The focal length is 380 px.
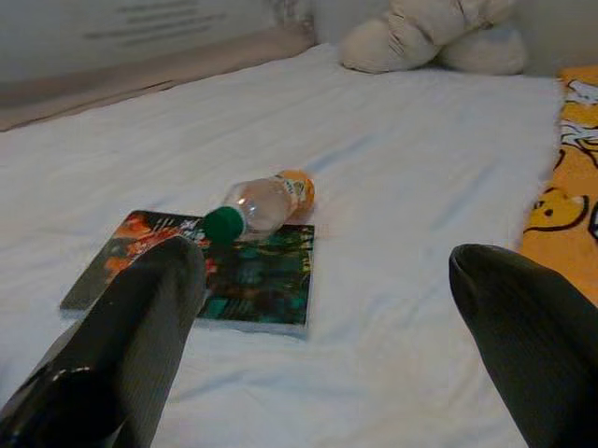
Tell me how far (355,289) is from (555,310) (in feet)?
0.878

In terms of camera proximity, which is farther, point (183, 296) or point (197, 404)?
point (197, 404)

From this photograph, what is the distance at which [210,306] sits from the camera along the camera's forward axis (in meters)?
0.305

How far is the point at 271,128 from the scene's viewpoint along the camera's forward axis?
0.658 metres

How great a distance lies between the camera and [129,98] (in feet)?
2.760

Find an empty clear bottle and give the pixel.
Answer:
[259,204]

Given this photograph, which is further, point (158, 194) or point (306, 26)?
point (306, 26)

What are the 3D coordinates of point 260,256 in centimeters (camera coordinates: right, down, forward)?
(-3.3, 3.3, 35.3)

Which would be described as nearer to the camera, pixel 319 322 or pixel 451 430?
pixel 451 430

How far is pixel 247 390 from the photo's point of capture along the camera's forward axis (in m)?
0.253

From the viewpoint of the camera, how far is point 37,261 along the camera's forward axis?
365 mm

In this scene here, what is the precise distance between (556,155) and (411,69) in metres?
0.562

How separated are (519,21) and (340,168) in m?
0.815

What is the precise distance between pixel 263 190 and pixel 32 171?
376 mm

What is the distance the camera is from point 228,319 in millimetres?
294

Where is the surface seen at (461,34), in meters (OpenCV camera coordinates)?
(0.420, -0.474, 0.950)

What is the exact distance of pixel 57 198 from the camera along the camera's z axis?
1.517 feet

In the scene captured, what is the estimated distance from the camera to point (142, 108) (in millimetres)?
786
